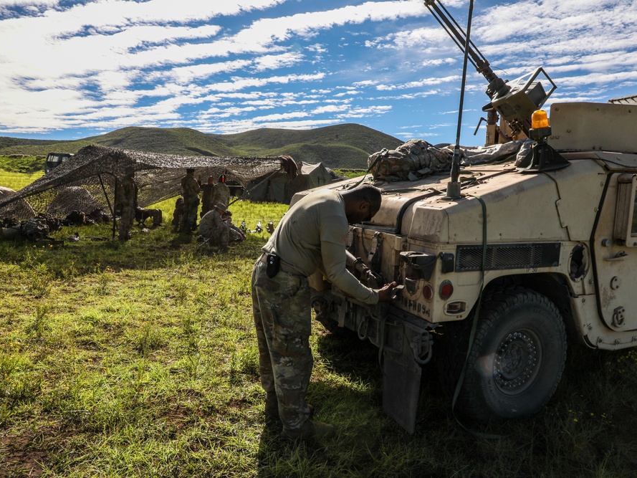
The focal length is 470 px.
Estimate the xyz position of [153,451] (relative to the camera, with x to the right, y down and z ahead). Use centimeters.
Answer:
(-112, 144, 315)

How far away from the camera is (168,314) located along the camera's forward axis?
5.95 meters

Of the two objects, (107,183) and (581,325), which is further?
(107,183)

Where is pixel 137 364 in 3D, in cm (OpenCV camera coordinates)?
(-171, 119, 440)

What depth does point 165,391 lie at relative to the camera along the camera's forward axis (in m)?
3.92

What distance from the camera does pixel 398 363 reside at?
345 cm

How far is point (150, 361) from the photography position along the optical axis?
4.53 m

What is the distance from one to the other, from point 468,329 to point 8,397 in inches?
142

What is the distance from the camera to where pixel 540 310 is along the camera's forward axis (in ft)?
11.6

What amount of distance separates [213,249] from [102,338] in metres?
5.72

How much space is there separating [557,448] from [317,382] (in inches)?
76.6

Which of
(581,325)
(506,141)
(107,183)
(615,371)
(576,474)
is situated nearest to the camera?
(576,474)

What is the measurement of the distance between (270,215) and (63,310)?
1228 centimetres

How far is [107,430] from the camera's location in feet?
11.1

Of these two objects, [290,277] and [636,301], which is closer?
[290,277]

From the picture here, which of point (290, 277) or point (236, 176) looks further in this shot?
point (236, 176)

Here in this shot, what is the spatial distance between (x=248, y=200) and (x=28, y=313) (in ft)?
62.8

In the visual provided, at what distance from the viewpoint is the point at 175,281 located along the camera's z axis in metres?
7.58

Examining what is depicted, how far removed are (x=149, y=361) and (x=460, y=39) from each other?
16.9 ft

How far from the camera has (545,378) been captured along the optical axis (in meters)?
3.67

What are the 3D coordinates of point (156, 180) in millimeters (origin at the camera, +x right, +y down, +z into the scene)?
(-4652, -1666, 13378)

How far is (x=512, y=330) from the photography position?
346 cm

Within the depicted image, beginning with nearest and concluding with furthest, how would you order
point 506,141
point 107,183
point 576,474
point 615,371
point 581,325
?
point 576,474, point 581,325, point 615,371, point 506,141, point 107,183
